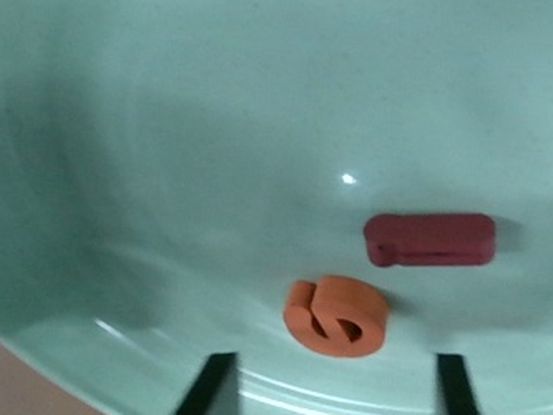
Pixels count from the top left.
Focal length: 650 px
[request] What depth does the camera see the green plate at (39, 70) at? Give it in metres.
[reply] 0.12
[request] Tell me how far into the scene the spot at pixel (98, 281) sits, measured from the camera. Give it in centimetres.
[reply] 17
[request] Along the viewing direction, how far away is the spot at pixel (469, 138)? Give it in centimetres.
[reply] 12
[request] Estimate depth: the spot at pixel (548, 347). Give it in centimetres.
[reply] 15
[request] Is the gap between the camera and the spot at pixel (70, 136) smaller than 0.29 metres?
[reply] yes
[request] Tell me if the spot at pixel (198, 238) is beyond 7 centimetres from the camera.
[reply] yes
